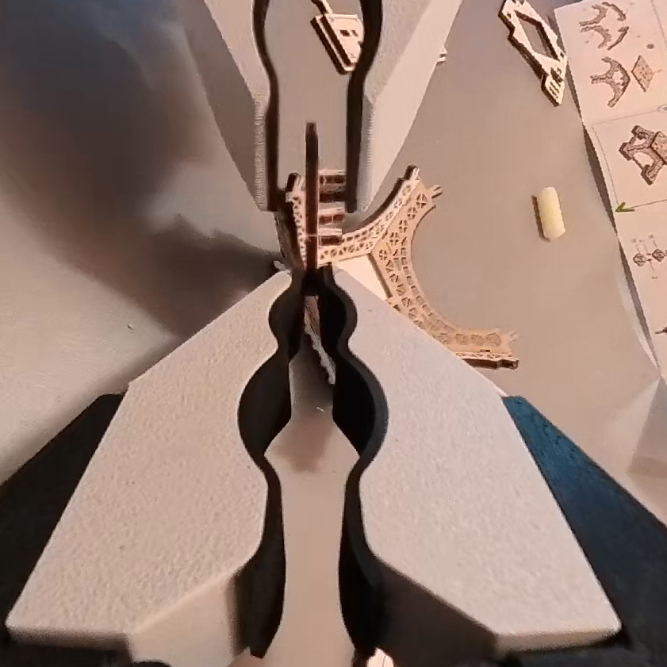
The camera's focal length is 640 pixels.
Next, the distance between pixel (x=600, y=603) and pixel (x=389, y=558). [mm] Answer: 22 millimetres
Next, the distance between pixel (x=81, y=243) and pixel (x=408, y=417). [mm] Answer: 103 millimetres
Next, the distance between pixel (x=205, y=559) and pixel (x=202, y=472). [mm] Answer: 13 millimetres
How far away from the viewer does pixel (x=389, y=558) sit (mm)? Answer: 71 millimetres
